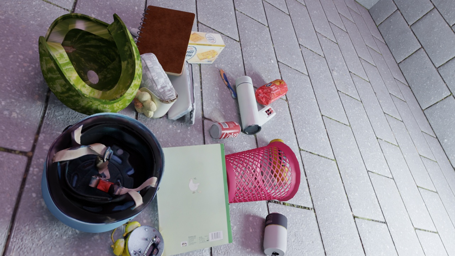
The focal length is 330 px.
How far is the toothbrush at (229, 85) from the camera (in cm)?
123.7
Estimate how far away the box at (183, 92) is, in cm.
103.0
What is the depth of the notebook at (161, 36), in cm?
102.9
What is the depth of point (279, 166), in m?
1.103
